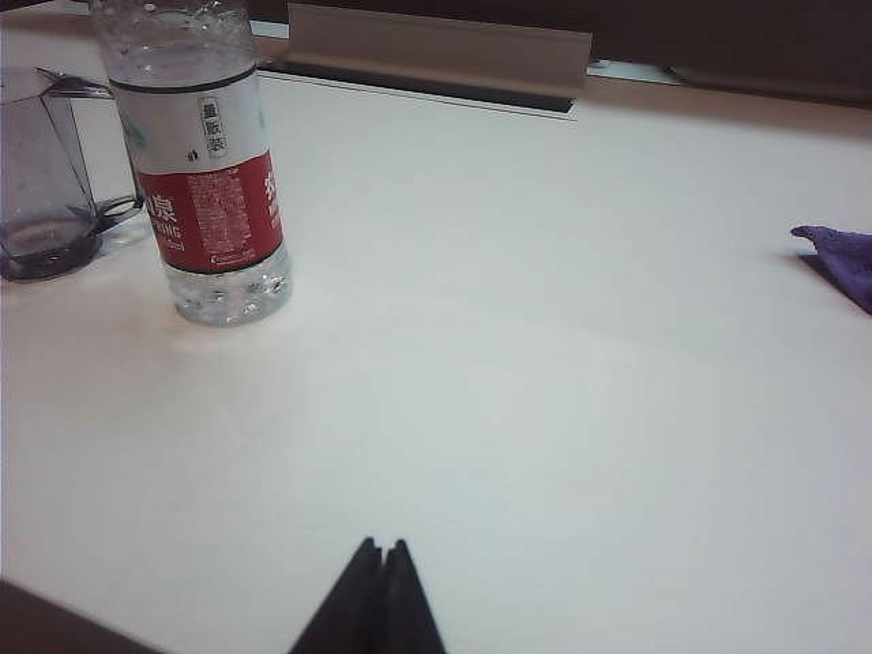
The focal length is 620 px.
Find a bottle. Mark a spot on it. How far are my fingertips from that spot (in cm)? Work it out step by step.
Where the fingertips would meet: at (385, 566), depth ≈ 9.6 cm
Bottle: at (180, 60), depth ≈ 25.5 cm
Ahead = object depth - fingertip depth = 25.5 - 9.6 = 15.9 cm
Right of the fingertips ≈ -9.9 cm
Down from the fingertips ≈ -14.6 cm
Distance = sqrt(ahead^2 + right^2 + down^2) = sqrt(15.9^2 + (-9.9)^2 + (-14.6)^2) = 23.7 cm
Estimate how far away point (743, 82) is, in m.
0.663
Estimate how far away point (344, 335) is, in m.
0.331
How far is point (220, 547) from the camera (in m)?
0.231
